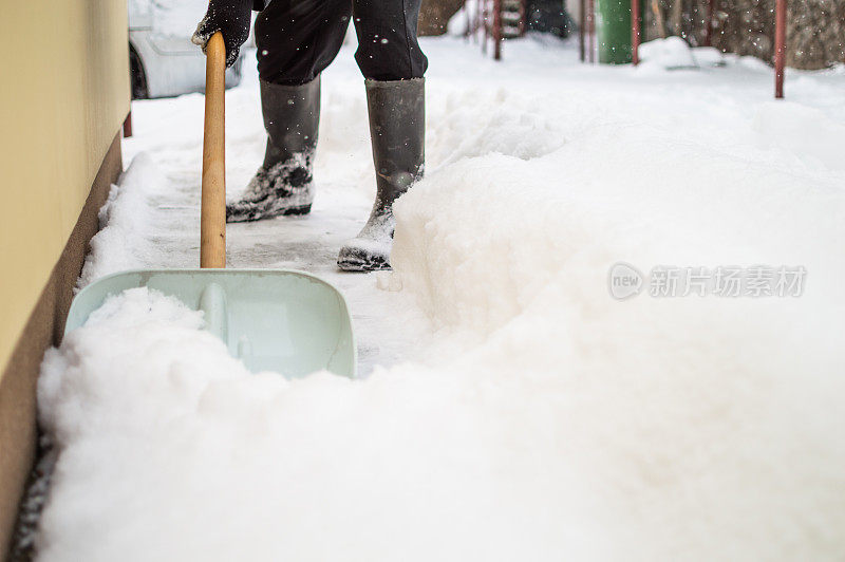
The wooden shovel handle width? Probably around 0.04 metres.
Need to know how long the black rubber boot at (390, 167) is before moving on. 0.41 metres, roughly.
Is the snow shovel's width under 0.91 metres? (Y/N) Y
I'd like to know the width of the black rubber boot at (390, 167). About 0.11 metres, judging by the image.
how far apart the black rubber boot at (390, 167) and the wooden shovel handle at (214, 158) It's about 0.51 metres.
